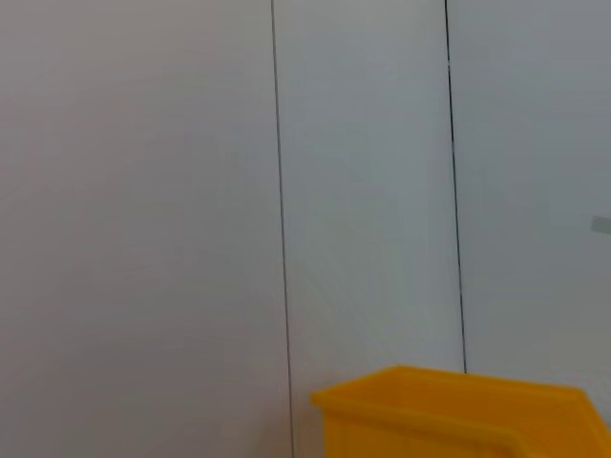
Report the depth difference of the spot at pixel <439, 249> with respect to the spot at pixel <25, 226>.
(A) 7.7cm
(B) 24.7cm
(C) 13.7cm
(D) 44.3cm
Answer:
(D)
Which is closer to where the photo was taken from, the spot at pixel <166, 156> or the spot at pixel <605, 91>?
(A) the spot at pixel <166, 156>
(B) the spot at pixel <605, 91>
Answer:
(A)
between the spot at pixel <207, 271> and the spot at pixel <47, 365> which is further from camera
(A) the spot at pixel <47, 365>
(B) the spot at pixel <207, 271>
Answer:
(B)
the depth at the spot at pixel <538, 442>?
(A) 50.4cm
(B) 90.8cm
Answer:
(A)
Give me the direct distance from the spot at pixel <439, 249> to the spot at pixel <538, 442>.
(A) 16.8cm
(B) 36.9cm
(C) 7.6cm
(D) 3.5cm
Answer:
(B)
Find the distance between the spot at pixel <25, 226> and the spot at pixel <605, 91>.
(A) 71.2cm
(B) 22.0cm
(C) 39.6cm
Answer:
(A)
